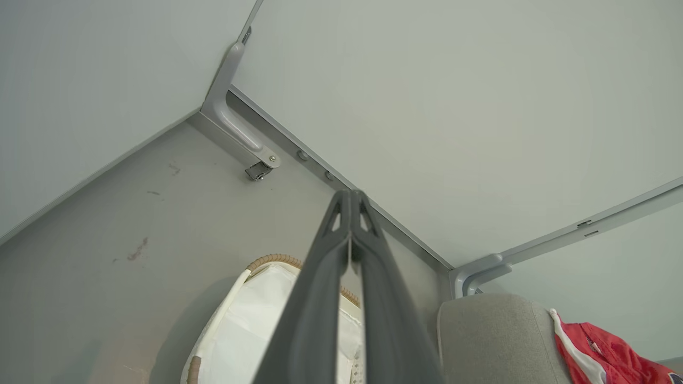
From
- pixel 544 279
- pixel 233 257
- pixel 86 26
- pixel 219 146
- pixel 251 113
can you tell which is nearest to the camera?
pixel 86 26

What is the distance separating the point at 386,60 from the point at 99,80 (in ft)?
1.58

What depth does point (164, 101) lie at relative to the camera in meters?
0.40

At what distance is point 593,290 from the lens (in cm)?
85.6

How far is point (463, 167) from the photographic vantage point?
671 mm

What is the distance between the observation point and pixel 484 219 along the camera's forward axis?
763 millimetres

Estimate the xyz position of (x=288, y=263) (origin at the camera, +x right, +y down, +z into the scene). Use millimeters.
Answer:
(-87, 135, 432)

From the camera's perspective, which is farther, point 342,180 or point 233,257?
point 342,180

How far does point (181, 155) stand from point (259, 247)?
0.877ft

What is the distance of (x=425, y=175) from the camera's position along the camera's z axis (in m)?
0.71

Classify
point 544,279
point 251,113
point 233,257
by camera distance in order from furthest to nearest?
point 544,279, point 251,113, point 233,257

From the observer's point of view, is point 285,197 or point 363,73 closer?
point 363,73

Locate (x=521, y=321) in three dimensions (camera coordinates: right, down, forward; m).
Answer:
(0.375, 0.290, 0.524)

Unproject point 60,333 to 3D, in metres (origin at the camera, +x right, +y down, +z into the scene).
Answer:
(-0.378, 0.203, 0.319)

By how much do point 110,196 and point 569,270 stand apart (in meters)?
1.24

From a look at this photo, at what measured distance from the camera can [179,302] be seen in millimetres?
426

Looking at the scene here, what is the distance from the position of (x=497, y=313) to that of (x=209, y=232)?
64.2 cm

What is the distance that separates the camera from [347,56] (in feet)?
1.85

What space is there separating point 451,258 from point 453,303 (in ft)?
0.84

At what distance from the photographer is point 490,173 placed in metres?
0.67

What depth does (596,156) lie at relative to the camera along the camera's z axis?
22.81 inches

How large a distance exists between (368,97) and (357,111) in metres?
0.04

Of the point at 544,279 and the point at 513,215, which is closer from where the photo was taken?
the point at 513,215
